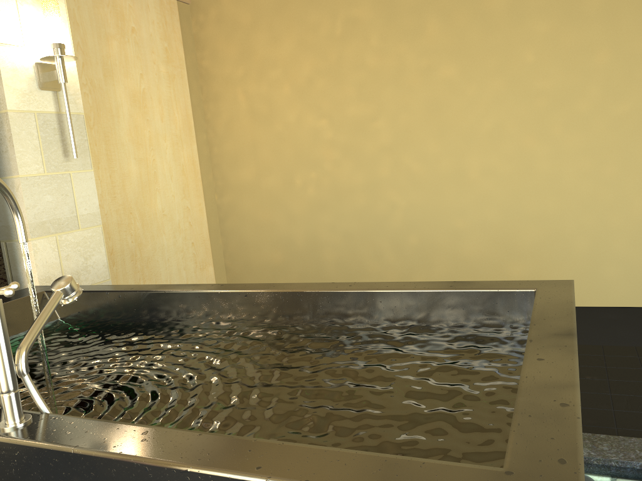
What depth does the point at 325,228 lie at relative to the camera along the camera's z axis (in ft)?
14.3

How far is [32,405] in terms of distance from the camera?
4.47 feet

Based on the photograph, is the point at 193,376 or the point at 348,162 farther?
the point at 348,162

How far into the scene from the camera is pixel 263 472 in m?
0.74

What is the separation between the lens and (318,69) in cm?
415

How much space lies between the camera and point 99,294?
214 cm

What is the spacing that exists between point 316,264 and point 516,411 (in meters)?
3.61

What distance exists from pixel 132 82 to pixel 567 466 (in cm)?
379

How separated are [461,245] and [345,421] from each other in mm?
3011

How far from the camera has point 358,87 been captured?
4052 mm

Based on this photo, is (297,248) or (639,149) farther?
(297,248)

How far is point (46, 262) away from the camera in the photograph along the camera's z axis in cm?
277

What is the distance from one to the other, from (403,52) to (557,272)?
1832 mm

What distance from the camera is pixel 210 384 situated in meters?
1.38

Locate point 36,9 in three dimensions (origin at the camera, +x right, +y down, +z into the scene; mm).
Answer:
(-1427, -1115, 2785)

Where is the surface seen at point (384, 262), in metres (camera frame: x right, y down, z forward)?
(0.48, 0.23, 4.20)

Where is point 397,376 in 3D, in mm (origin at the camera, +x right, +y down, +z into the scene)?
(179, 337, 1298)

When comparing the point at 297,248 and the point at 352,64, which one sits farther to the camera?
the point at 297,248

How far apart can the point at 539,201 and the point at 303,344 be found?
2.63 meters

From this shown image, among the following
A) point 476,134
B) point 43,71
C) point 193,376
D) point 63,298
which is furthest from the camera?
point 476,134

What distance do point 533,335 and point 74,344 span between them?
4.79ft

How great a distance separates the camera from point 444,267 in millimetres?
4019

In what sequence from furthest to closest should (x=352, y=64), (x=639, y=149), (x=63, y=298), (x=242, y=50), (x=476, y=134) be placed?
(x=242, y=50) > (x=352, y=64) > (x=476, y=134) > (x=639, y=149) > (x=63, y=298)
